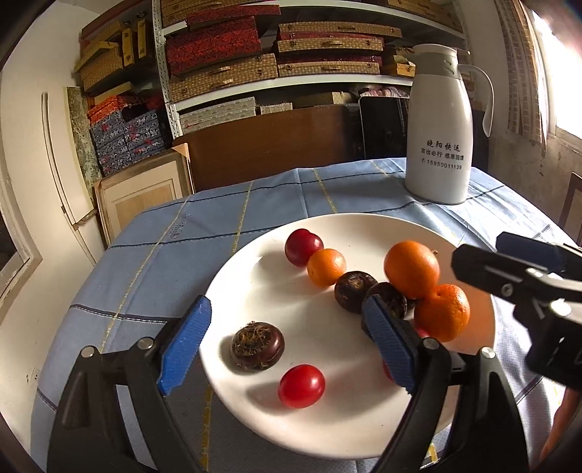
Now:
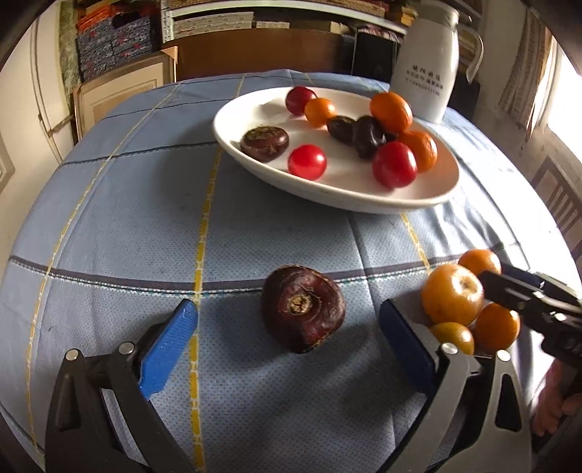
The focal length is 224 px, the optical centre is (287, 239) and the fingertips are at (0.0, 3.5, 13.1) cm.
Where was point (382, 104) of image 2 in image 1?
[398, 265]
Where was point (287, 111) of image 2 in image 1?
[288, 263]
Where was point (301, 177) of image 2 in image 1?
[294, 410]
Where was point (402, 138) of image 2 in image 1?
[426, 306]
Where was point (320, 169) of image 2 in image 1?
[316, 395]
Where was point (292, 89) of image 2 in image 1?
[293, 231]
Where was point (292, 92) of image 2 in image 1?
[292, 238]
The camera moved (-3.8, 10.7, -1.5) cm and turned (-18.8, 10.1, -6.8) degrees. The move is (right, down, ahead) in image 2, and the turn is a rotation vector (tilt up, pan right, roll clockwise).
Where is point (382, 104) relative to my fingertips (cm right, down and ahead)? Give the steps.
Match in image 1: (398, 265)
Lens distortion: too large to triangulate
Depth by eye: about 16.8 cm
Right of the camera: about 8.9 cm
Down from the camera: about -12.5 cm
From the fingertips = (right, down, depth) - fingertips = (8.9, -12.5, 16.8) - (0.0, 3.5, 13.1) = (8.9, -16.0, 3.7) cm
Between the fingers? no
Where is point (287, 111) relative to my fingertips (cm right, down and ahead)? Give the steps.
Match in image 1: (288, 263)
Lens distortion: too large to triangulate
Depth by eye: about 25.5 cm
Right of the camera: about -0.1 cm
Down from the camera: about -16.4 cm
From the fingertips = (right, down, depth) - fingertips = (-0.1, -16.4, 25.5) - (0.0, 3.5, 13.1) = (-0.1, -19.9, 12.4) cm
Between the fingers? no
